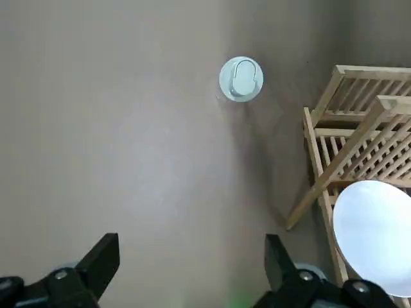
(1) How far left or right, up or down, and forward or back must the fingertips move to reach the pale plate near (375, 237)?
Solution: 29.7 centimeters right, 12.2 centimeters down and 26.3 centimeters forward
